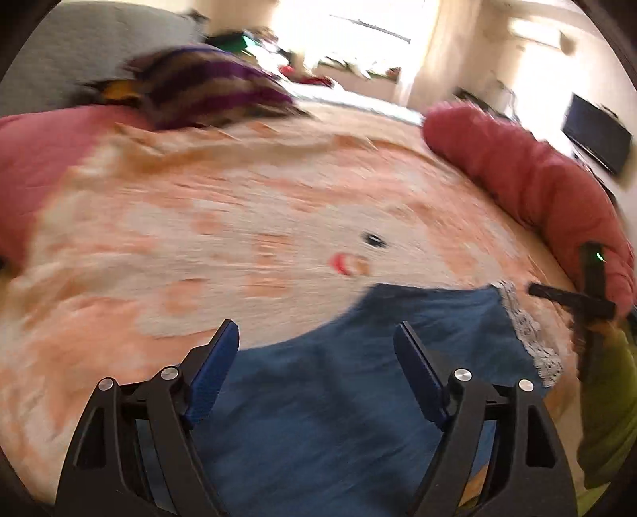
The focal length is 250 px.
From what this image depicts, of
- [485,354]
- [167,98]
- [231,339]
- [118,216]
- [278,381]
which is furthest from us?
[167,98]

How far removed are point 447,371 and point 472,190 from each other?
0.754 meters

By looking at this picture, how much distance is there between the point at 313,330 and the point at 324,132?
0.527m

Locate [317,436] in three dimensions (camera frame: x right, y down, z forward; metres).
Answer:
(0.001, 0.140, 0.161)

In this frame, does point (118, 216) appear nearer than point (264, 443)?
No

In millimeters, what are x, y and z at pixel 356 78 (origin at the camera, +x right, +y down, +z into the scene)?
(451, -2055, 2142)

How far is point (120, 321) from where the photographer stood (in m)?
0.193

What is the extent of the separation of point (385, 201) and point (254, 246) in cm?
27.4

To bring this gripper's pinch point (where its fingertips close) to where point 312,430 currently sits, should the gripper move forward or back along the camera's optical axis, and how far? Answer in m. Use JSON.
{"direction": "forward", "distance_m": 0.033}

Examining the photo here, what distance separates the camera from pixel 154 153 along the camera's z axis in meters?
0.367

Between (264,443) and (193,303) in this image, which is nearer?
(264,443)

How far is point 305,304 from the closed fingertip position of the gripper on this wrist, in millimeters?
135

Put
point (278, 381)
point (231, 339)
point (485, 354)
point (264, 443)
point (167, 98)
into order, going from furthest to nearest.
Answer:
point (167, 98) → point (485, 354) → point (278, 381) → point (264, 443) → point (231, 339)

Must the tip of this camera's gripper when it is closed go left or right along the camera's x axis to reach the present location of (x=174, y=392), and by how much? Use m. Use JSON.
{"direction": "left", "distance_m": 0.046}

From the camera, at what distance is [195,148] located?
412 millimetres

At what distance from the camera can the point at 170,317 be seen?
21.7cm

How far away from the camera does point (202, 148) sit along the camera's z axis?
0.417 meters

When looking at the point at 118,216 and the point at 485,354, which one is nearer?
the point at 485,354

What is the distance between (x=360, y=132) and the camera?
75.0 centimetres

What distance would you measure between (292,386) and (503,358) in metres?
0.268

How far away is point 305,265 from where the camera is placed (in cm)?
30.3

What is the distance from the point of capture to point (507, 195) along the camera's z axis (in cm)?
56.4

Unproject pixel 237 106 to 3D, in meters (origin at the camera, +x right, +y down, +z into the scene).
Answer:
(-0.220, -0.434, 0.554)

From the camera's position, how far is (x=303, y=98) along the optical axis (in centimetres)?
100.7

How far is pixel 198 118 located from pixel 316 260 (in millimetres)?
482

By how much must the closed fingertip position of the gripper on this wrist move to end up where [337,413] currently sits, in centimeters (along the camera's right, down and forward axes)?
(1.8, 9.3, 4.7)

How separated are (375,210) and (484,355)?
0.971 feet
